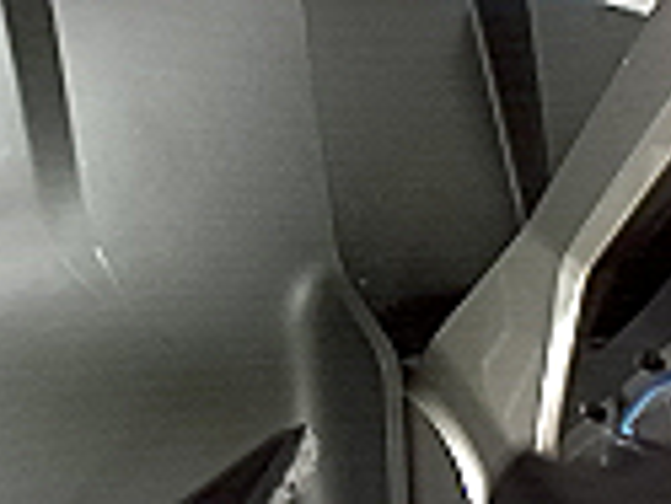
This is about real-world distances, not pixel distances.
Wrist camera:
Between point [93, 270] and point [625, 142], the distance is 0.220 m.
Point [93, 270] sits 0.216 m from the camera.
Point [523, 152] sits 0.375 m from the camera.
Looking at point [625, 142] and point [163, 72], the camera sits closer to point [625, 142].
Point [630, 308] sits 0.191 m from the camera.
